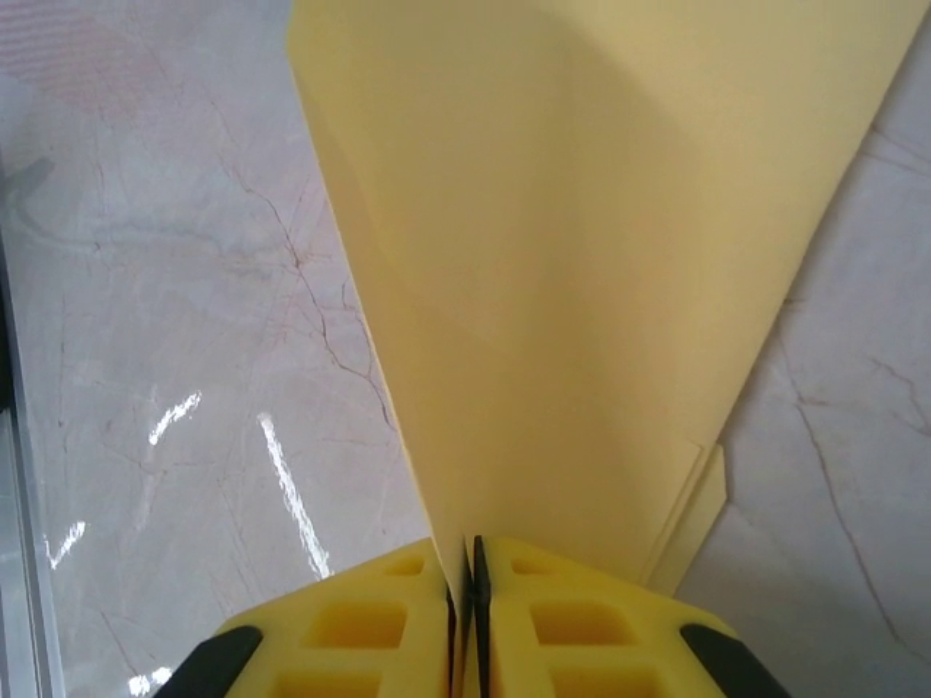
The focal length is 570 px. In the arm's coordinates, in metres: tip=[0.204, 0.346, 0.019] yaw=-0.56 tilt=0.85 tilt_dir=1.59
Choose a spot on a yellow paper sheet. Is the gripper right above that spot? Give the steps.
Yellow paper sheet: pixel (579, 188)
Where the gripper would land: (494, 560)
Error right in the image ≈ 0.022 m
Error up in the image ≈ 0.063 m
Image right, in the arm's axes = (cos(yaw), sin(yaw)) = (cos(-0.56), sin(-0.56)) = (0.847, -0.531)
Image up, in the arm's axes = (-sin(yaw), cos(yaw)) = (0.531, 0.847)
Move = error right · image right + error up · image up = 0.022 · (0.847, -0.531) + 0.063 · (0.531, 0.847) = (0.052, 0.042) m
Goal = tip + move = (0.204, 0.346) + (0.052, 0.042) = (0.256, 0.388) m
Length of the move = √(0.052² + 0.042²) = 0.067 m
Lined up (within 0.02 m)? 0.067 ≥ 0.02, so no
